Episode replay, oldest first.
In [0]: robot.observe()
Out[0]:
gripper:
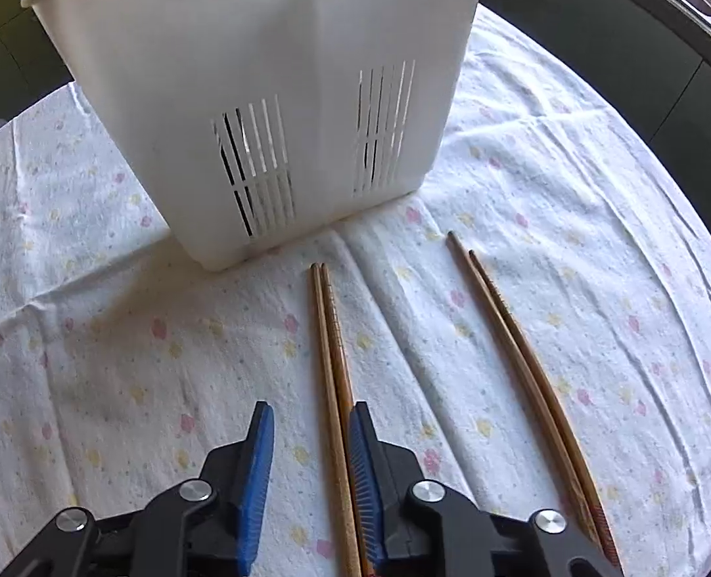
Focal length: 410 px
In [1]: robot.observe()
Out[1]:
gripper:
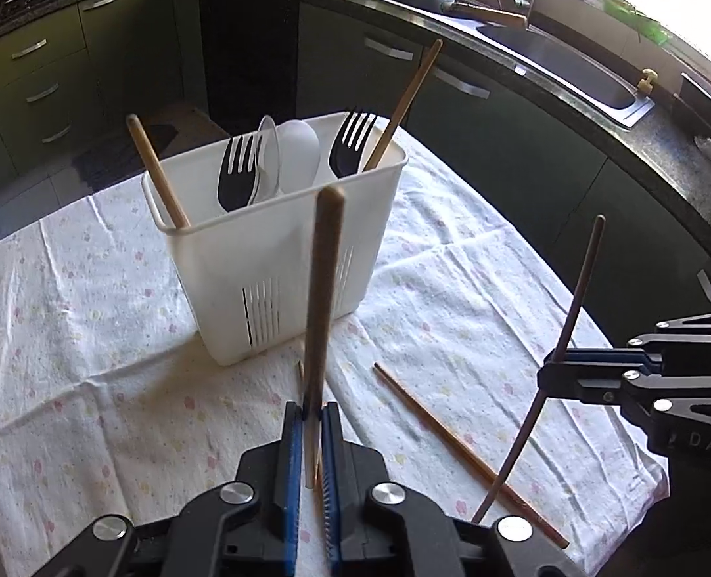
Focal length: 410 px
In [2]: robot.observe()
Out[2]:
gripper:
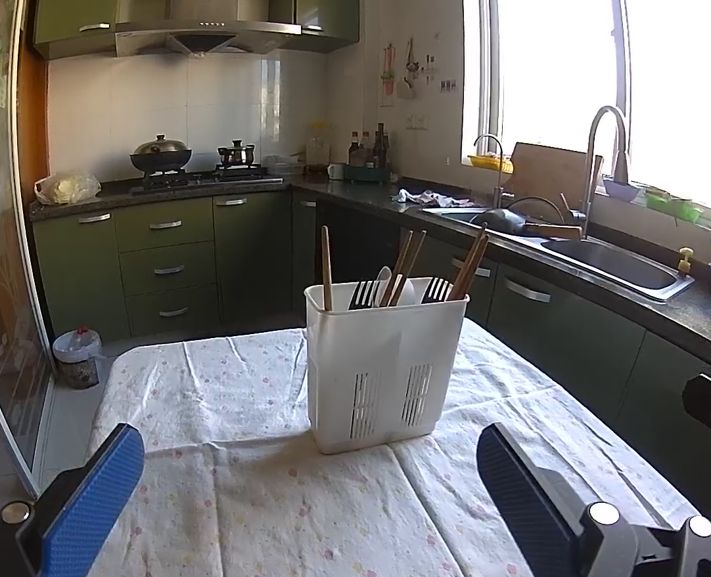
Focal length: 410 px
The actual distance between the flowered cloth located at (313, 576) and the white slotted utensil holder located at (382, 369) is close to 187 mm.
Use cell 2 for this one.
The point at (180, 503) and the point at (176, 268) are 1688 mm apart.
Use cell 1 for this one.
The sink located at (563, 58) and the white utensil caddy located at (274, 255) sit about 1030 mm from each other.
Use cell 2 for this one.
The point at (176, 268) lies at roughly 1801 mm from the camera.
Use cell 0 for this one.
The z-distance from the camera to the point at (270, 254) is 202 mm.
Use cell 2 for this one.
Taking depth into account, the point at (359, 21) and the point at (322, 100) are 612 mm apart.
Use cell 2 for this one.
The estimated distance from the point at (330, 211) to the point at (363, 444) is 1351 mm.
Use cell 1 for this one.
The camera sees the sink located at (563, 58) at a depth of 826 mm.
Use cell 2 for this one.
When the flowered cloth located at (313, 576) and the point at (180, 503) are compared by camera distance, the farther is the point at (180, 503).
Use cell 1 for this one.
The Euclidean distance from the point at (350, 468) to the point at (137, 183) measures 443 mm.
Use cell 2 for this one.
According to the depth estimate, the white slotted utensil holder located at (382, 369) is 354 mm from the camera.
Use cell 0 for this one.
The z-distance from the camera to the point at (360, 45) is 115 mm.
